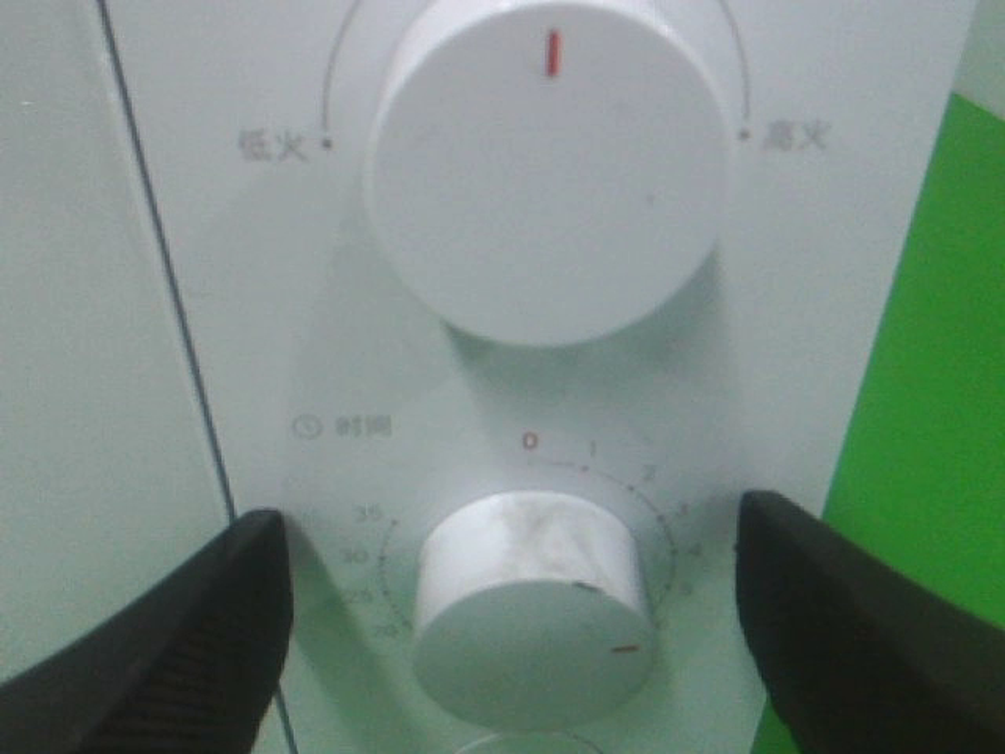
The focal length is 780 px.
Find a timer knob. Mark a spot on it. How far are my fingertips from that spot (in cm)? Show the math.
Where the fingertips would meet: at (505, 553), depth ≈ 12.0 cm
Timer knob: at (533, 603), depth ≈ 11.1 cm
Ahead = object depth - fingertip depth = 11.1 - 12.0 = -0.9 cm
Right of the fingertips ≈ 0.4 cm
Down from the fingertips ≈ 0.5 cm
Total distance = √(ahead² + right² + down²) = √((-0.9)² + 0.4² + 0.5²) = 1.1 cm
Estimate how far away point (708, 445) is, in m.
0.117
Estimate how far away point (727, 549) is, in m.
0.129
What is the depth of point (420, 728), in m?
0.152
